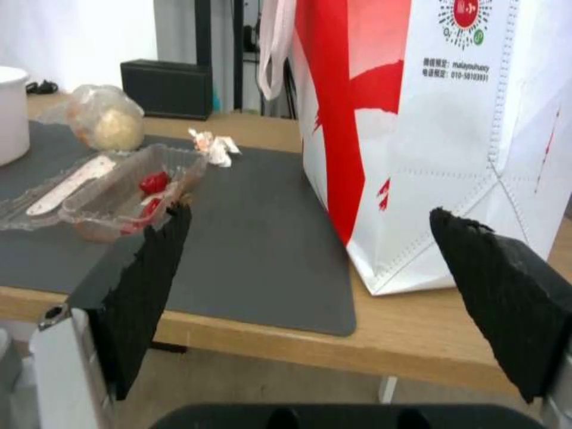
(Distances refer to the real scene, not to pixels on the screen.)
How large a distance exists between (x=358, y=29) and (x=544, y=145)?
0.19 m

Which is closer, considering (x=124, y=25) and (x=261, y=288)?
(x=261, y=288)

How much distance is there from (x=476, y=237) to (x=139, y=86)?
0.83 meters

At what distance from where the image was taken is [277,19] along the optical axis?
0.969ft

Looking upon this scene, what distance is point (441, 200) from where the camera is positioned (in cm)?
26.6

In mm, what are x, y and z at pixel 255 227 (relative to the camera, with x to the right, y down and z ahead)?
(-40, 15, 375)

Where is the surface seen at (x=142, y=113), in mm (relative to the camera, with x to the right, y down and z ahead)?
(-281, -145, 563)

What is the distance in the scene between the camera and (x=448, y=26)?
22.7cm

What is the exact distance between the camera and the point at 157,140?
602mm

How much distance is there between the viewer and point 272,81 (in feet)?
1.07

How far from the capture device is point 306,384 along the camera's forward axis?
1.10 m

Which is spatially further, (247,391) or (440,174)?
(247,391)

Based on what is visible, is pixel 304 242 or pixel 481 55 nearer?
pixel 481 55

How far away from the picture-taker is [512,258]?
0.09 metres

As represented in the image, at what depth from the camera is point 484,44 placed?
0.761 feet

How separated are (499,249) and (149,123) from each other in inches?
29.87

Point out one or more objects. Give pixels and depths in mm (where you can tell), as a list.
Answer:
- black box [167,89]: 750 mm
- crumpled white tissue [214,146]
- white-and-red takeout bag [441,131]: 249 mm
- open clear clamshell tray [101,190]

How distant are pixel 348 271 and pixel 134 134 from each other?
436 mm
